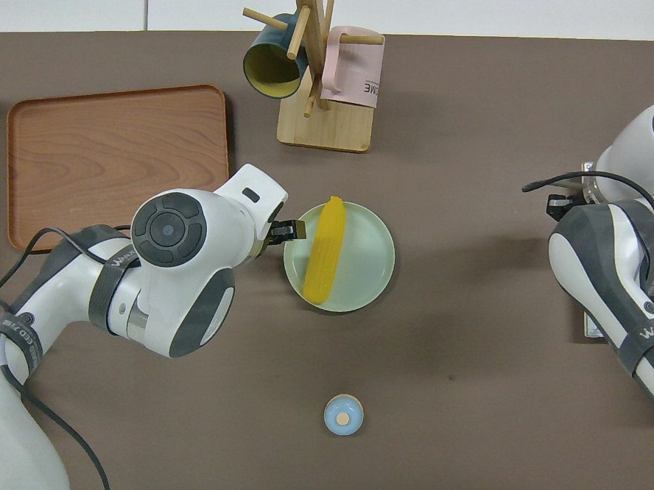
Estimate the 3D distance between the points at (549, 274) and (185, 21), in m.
0.77
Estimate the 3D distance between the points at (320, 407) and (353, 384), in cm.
6.6
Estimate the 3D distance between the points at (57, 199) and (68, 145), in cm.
9.6
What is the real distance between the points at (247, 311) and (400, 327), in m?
0.26
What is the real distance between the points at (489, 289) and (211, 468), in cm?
54.4
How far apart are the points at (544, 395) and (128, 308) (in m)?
0.66
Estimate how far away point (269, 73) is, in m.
0.74
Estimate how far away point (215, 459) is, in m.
0.82
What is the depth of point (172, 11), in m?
0.89
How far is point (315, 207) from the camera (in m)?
0.85
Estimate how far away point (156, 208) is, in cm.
45.8
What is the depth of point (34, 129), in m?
0.88
